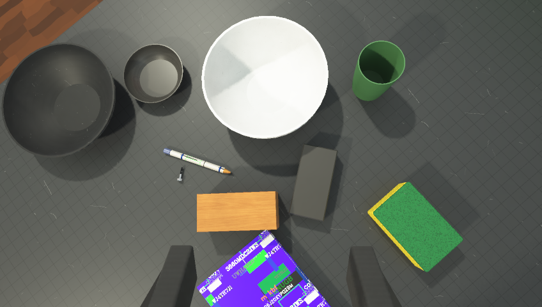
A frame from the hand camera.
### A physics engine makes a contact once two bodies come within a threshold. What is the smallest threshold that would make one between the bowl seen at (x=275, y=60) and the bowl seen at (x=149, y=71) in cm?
Roughly 5.2 cm

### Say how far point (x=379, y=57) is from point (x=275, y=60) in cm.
Roughly 14.6 cm

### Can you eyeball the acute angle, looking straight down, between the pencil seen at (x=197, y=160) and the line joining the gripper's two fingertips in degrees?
Roughly 19 deg

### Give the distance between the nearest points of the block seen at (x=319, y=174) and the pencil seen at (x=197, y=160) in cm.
Roughly 9.0 cm

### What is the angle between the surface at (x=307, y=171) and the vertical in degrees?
Roughly 90 deg

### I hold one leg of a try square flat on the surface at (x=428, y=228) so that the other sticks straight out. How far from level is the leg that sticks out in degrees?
Roughly 90 deg

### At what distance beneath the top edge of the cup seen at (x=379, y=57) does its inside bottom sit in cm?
Roughly 8.0 cm

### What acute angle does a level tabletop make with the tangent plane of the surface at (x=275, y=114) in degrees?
Roughly 14 deg

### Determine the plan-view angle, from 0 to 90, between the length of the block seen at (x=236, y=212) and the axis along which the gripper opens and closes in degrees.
Roughly 2 deg

